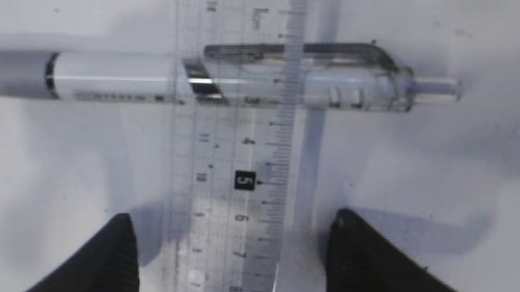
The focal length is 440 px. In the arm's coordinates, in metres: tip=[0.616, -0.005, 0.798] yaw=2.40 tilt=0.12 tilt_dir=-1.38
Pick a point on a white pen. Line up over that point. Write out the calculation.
White pen: pixel (345, 76)
Going straight down, the gripper lands at: (230, 224)
Gap right in the picture ≈ 0.027 m
Gap up in the picture ≈ 0.042 m
Picture right, in the arm's axes = (cos(yaw), sin(yaw)) = (cos(2.40), sin(2.40)) = (-0.737, 0.675)
Picture up, in the arm's axes = (-sin(yaw), cos(yaw)) = (-0.675, -0.737)
Move = gap right · picture right + gap up · picture up = 0.027 · (-0.737, 0.675) + 0.042 · (-0.675, -0.737) = (-0.048, -0.013) m
Goal = tip + move = (0.616, -0.005) + (-0.048, -0.013) = (0.568, -0.018) m
Length of the move = √((-0.048)² + (-0.013)²) = 0.050 m
Already lined up (within 0.02 m)? 0.050 ≥ 0.02, so no
